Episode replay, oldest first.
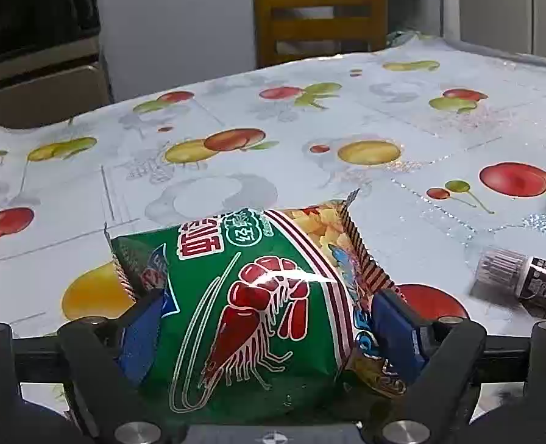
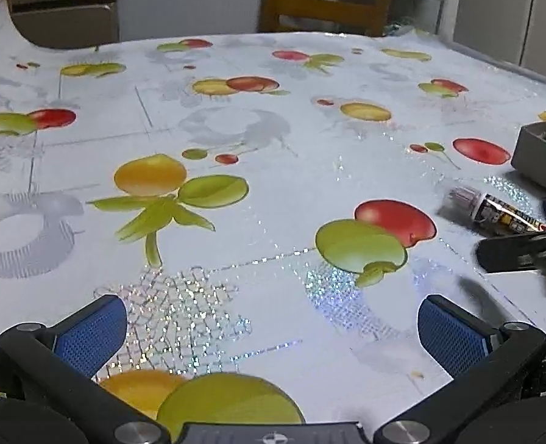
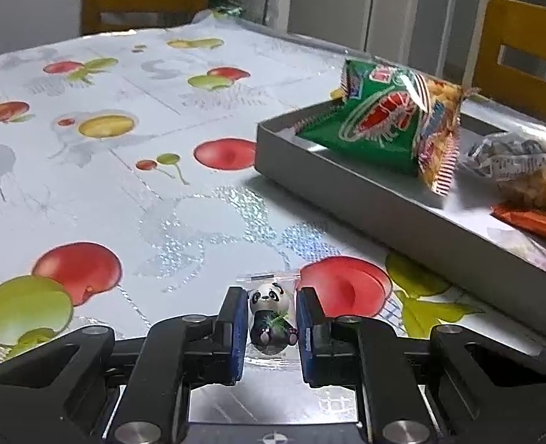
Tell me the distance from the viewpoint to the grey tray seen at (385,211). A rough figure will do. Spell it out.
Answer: twenty-eight centimetres
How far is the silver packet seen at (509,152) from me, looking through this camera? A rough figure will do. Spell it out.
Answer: thirty-two centimetres
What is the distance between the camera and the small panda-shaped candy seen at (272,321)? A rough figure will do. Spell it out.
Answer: fourteen centimetres
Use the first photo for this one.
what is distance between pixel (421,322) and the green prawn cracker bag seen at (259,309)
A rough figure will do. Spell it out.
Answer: five centimetres
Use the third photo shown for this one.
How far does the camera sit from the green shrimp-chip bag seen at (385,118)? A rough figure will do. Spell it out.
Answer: thirty-three centimetres
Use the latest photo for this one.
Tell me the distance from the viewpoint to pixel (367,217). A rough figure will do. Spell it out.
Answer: twenty-nine centimetres
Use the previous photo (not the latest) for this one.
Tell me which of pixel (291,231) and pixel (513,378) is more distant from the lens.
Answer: pixel (291,231)
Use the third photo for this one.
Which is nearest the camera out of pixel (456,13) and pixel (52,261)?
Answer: pixel (52,261)
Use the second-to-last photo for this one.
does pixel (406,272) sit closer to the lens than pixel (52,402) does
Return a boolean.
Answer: false
